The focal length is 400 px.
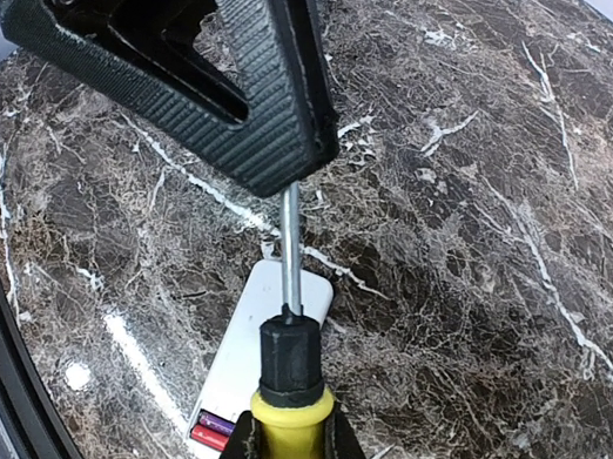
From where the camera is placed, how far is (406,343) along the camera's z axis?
0.813 feet

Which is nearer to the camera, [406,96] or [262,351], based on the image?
[262,351]

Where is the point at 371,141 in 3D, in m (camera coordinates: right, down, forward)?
(0.051, -0.068, 0.305)

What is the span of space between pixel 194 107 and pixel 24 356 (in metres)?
0.30

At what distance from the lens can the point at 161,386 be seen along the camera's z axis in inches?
9.66

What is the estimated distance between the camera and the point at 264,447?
0.08 meters

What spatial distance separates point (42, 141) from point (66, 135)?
3.1cm

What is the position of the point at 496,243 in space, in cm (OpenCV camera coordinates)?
(13.6, 1.0, 26.8)

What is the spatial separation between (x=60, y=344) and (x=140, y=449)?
0.10 meters

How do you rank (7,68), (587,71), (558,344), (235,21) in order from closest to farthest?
(235,21) → (558,344) → (587,71) → (7,68)

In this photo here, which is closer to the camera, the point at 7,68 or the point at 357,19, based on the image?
the point at 357,19

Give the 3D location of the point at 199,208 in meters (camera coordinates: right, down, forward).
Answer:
(-0.080, -0.016, 0.294)

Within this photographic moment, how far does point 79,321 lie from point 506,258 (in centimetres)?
31.8

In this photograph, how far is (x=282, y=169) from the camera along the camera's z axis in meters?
0.08

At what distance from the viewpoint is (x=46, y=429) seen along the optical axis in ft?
0.77

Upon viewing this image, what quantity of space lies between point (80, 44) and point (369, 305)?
0.23 metres

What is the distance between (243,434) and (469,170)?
0.885 ft

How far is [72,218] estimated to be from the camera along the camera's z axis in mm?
299

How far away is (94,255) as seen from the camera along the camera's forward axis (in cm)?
28.5

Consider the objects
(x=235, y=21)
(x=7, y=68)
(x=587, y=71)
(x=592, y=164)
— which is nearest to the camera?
(x=235, y=21)

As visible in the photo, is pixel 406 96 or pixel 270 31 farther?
pixel 406 96

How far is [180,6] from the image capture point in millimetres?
90

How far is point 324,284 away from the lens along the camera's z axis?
0.817 feet
